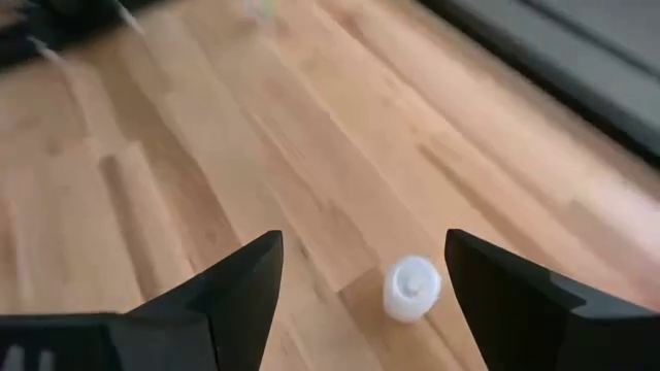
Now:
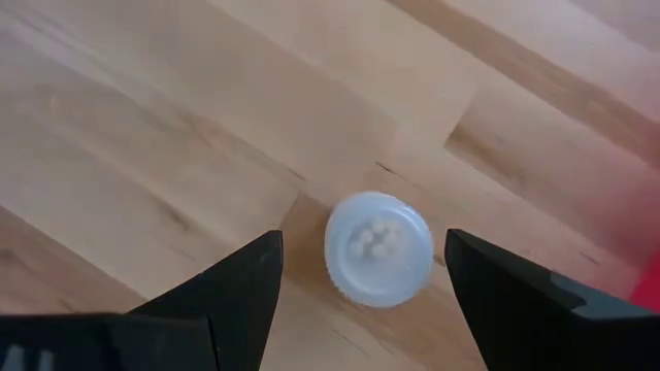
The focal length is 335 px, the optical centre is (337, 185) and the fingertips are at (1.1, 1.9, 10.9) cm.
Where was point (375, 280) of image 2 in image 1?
[410, 291]
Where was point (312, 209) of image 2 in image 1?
[379, 277]
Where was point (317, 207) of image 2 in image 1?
[380, 276]
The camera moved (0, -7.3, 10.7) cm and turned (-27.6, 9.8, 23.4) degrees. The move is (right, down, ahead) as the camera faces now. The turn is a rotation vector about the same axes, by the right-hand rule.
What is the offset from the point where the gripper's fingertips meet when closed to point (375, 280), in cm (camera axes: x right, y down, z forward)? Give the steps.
In image 1: (410, 291)
Lens distortion: small
Without the rotation = (410, 291) rotated by (27.6, -9.8, -23.4) degrees = (353, 104)
Disparity in y = 104 - 280 = -176 px
Pixels from centre = 104 - 185 = -81 px
Depth = (focal length * move down - pixels from centre * move ahead) / disparity = (335 * (-7.3) - (-81) * 10.7) / (-176) = (-2445.5 - (-866.7)) / (-176) = -1578.8 / (-176) = 9.0 cm
Right of the camera = (x - centre x) * depth / focal length = (375 - 337) * 9.0 / 335 = 1.0 cm
Down from the camera = (y - centre y) * depth / focal length = (280 - 185) * 9.0 / 335 = 2.6 cm
Offset = (right, down, depth) - fingertips = (1.0, 2.6, 9.0) - (1.1, 1.9, 10.9) = (-0.1, 0.7, -1.9) cm
Between the fingers? yes
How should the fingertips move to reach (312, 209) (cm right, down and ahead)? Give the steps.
In image 1: (379, 277)
Lens distortion: small
Without the rotation = (379, 277) rotated by (27.6, -9.8, -23.4) degrees = (321, 104)
Disparity in y = 104 - 209 = -105 px
Pixels from centre = 104 - 185 = -81 px
Depth = (focal length * move down - pixels from centre * move ahead) / disparity = (335 * (-7.3) - (-81) * 10.7) / (-105) = (-2445.5 - (-866.7)) / (-105) = -1578.8 / (-105) = 15.0 cm
Right of the camera = (x - centre x) * depth / focal length = (312 - 337) * 15.0 / 335 = -1.1 cm
Down from the camera = (y - centre y) * depth / focal length = (209 - 185) * 15.0 / 335 = 1.1 cm
Offset = (right, down, depth) - fingertips = (-1.1, 1.1, 15.0) - (1.1, 1.9, 10.9) = (-2.2, -0.8, 4.1) cm
Between the fingers? no
